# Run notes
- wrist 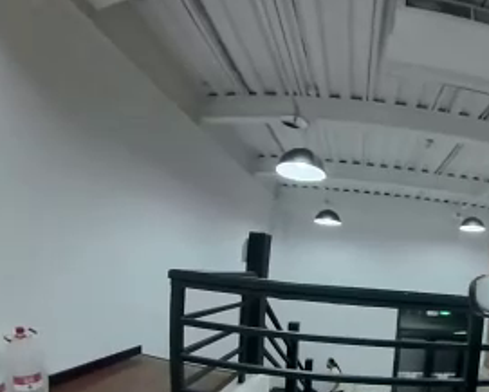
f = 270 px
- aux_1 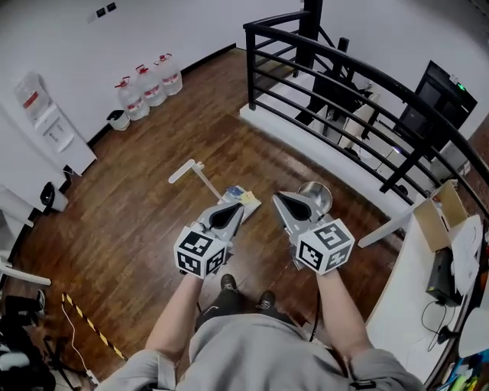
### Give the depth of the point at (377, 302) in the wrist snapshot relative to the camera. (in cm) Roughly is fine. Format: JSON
{"result_cm": 96}

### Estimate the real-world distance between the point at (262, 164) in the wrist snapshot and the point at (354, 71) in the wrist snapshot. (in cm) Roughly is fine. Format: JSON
{"result_cm": 285}

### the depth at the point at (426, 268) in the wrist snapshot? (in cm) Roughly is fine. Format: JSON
{"result_cm": 493}

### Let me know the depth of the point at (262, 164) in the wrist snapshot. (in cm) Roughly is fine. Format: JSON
{"result_cm": 526}

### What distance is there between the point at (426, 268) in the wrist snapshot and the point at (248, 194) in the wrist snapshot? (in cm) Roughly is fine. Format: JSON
{"result_cm": 415}

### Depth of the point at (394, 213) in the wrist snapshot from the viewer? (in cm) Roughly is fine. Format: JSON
{"result_cm": 554}

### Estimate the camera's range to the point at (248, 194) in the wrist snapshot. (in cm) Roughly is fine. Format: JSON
{"result_cm": 515}

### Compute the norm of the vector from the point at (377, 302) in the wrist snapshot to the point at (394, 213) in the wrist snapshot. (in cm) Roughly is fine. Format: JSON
{"result_cm": 535}

